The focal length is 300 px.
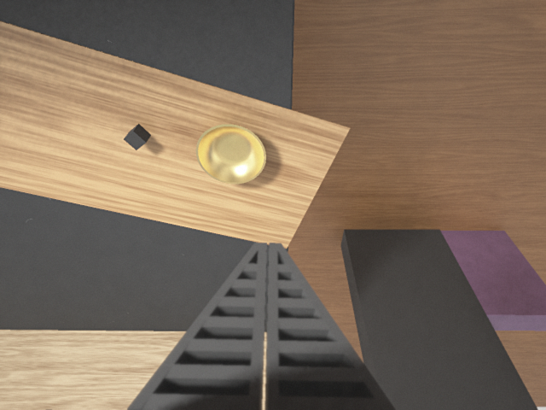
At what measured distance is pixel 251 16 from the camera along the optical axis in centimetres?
31.2

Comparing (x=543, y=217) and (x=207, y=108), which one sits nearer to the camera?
(x=207, y=108)

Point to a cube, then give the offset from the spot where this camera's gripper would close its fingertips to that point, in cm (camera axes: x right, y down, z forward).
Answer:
(137, 137), offset (-17.2, -10.5, 27.0)

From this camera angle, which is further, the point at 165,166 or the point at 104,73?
the point at 165,166

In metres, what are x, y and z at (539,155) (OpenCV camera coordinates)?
(1.240, -0.232, 1.388)

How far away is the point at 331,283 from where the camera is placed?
2115mm

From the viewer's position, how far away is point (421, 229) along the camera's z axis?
1727 millimetres

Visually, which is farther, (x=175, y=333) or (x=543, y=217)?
(x=543, y=217)

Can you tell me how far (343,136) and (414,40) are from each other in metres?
0.940

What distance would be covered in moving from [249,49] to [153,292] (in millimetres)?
558

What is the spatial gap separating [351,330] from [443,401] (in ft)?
5.049

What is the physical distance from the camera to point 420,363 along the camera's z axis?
1190 mm

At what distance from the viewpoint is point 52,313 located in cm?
74.6

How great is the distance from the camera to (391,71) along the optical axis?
115.1 centimetres

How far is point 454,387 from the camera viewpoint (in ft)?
3.691

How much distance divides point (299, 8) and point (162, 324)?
1.077 m

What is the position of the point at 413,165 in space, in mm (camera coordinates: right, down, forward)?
(676, -191, 1438)

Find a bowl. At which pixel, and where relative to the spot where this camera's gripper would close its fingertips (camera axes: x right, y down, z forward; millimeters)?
(230,154), offset (-57, -89, 304)

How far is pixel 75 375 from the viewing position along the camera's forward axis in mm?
722
